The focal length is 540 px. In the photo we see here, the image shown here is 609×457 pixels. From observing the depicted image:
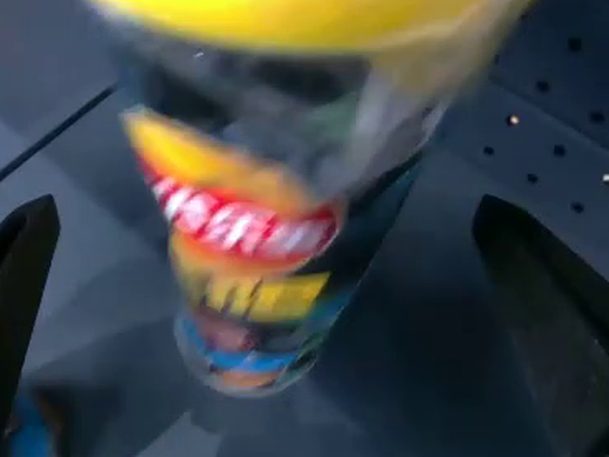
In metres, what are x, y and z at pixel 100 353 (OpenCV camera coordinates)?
(-0.092, 0.057, 0.235)

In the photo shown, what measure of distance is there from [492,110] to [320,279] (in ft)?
0.69

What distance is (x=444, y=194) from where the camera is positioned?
0.31 metres

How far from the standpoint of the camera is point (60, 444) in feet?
0.67

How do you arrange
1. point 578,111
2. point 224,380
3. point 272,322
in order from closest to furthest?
point 272,322 → point 224,380 → point 578,111

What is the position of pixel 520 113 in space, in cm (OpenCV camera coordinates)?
(10.2, -5.5, 28.3)

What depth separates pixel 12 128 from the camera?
28.5 cm

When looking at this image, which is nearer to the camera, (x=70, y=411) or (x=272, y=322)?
(x=272, y=322)

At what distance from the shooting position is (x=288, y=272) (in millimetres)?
104

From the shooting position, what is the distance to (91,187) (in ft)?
0.90

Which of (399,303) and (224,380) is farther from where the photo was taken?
(399,303)

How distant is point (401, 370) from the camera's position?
255mm

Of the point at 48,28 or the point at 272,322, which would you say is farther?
the point at 48,28

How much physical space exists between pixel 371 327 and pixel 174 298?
3.67 inches

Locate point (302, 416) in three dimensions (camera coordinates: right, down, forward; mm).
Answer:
(-2, 82, 238)

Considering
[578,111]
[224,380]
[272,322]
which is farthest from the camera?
[578,111]

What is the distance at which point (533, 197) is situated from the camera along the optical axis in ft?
1.02

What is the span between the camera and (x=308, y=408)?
0.787 feet

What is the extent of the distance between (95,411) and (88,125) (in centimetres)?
15.7

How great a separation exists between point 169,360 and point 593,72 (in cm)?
21.7

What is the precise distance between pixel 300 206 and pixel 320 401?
17.7 cm

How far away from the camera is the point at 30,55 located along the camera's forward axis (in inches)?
12.24

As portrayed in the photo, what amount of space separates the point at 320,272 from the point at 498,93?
0.21m
